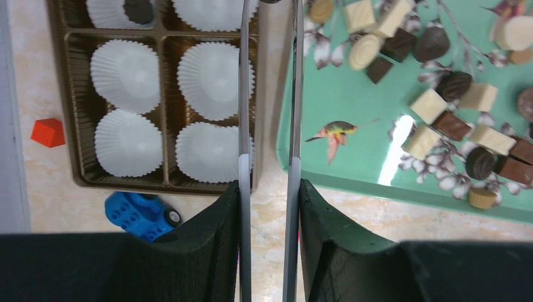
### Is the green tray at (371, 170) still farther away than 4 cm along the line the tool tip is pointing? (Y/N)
Y

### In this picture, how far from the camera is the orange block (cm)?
approx. 31.3 cm

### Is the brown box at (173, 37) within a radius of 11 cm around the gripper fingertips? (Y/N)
N

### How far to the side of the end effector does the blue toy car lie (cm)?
left by 15.5 cm

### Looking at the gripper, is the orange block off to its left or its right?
left

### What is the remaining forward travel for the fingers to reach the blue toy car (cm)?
approx. 6.7 cm

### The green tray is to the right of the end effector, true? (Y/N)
Y

